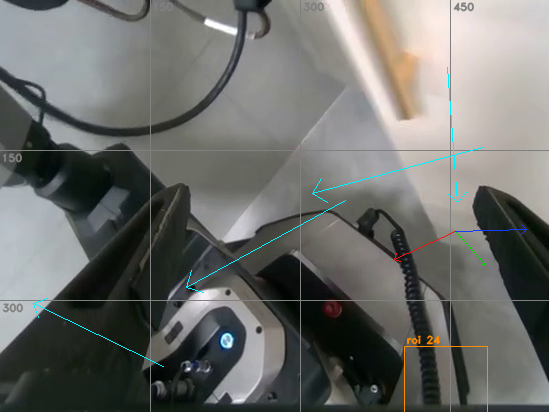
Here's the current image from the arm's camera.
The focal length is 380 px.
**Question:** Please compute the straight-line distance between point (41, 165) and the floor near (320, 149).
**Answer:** 65.7 cm

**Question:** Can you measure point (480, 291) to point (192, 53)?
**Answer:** 74.9 cm

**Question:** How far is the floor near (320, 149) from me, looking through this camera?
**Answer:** 101.7 cm

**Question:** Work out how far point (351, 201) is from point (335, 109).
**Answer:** 26.8 cm

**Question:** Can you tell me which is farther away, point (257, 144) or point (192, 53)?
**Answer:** Point (257, 144)

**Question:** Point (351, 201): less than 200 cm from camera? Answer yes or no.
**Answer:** Yes

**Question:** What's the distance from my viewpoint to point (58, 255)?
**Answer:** 84.1 cm

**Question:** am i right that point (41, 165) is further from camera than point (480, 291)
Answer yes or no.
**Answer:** No

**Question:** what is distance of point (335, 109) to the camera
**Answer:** 100.9 cm

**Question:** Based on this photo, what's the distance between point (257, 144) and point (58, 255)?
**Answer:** 53.0 cm

